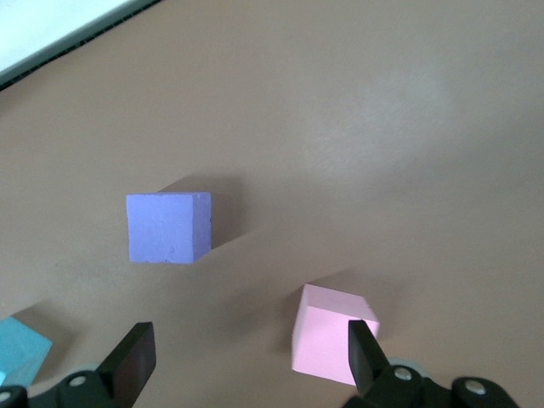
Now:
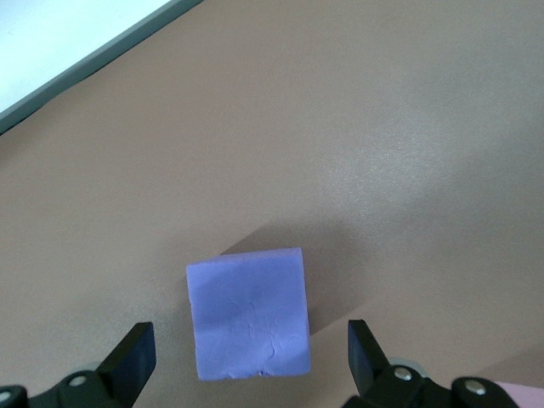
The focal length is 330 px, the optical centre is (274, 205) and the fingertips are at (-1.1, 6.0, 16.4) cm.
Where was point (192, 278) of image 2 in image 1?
[129, 203]
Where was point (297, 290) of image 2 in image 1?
[189, 217]
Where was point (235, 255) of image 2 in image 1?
[159, 192]
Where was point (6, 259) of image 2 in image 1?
[10, 181]
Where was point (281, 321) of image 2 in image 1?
[179, 233]
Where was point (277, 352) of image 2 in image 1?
[175, 250]
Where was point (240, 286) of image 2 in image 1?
[157, 211]
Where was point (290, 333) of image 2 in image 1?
[183, 240]
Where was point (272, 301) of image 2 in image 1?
[175, 221]
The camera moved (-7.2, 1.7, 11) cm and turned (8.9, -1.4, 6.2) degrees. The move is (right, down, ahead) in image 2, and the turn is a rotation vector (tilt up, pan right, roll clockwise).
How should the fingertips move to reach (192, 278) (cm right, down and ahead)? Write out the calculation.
Same point in image 1: (129, 203)
Lens distortion: small
Without the rotation = (129, 203) rotated by (-8.9, 1.4, -6.2) degrees = (140, 270)
Shift in x = 140 - 192 = -52 px
Pixels from centre = 140 - 274 = -134 px
Depth = (focal length × move right - pixels from centre × move ahead) / shift = (330 × (-7.2) - (-134) × 11) / (-52) = (-2376 - (-1474)) / (-52) = -902 / (-52) = 17.3 cm
Right of the camera = (x - centre x) × depth / focal length = (192 - 274) × 17.3 / 330 = -4.3 cm
Down from the camera = (y - centre y) × depth / focal length = (278 - 205) × 17.3 / 330 = 3.8 cm
Offset = (right, down, depth) - fingertips = (-4.3, 3.8, 17.3) - (-1.1, 6.0, 16.4) = (-3.2, -2.2, 0.9) cm
Would closing now pinch that exact spot? no
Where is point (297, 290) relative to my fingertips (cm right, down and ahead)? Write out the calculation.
Same point in image 1: (189, 217)
Lens distortion: small
Without the rotation = (189, 217) rotated by (-8.9, 1.4, -6.2) degrees = (201, 278)
Shift in x = 201 - 297 = -96 px
Pixels from centre = 201 - 274 = -73 px
Depth = (focal length × move right - pixels from centre × move ahead) / shift = (330 × (-7.2) - (-73) × 11) / (-96) = (-2376 - (-803)) / (-96) = -1573 / (-96) = 16.4 cm
Right of the camera = (x - centre x) × depth / focal length = (297 - 274) × 16.4 / 330 = 1.1 cm
Down from the camera = (y - centre y) × depth / focal length = (290 - 205) × 16.4 / 330 = 4.2 cm
Offset = (right, down, depth) - fingertips = (1.1, 4.2, 16.4) - (-1.1, 6.0, 16.4) = (2.2, -1.8, 0.0) cm
Would closing now pinch that exact spot? maybe
